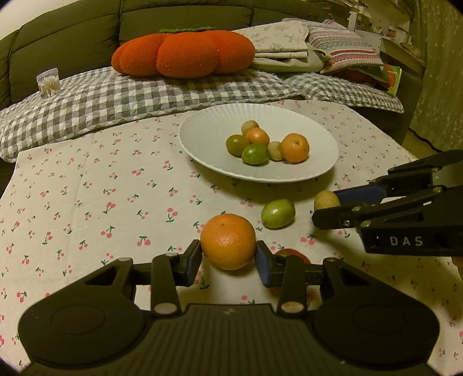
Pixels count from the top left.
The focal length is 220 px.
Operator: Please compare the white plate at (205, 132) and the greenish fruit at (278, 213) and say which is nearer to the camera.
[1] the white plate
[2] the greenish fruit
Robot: [2]
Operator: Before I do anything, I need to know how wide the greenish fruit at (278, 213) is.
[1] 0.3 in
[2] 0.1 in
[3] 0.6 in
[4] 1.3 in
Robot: [4]
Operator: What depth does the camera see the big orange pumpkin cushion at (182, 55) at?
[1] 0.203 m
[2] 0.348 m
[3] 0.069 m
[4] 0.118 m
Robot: [2]
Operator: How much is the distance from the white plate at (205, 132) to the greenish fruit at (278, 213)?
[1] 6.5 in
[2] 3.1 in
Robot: [1]
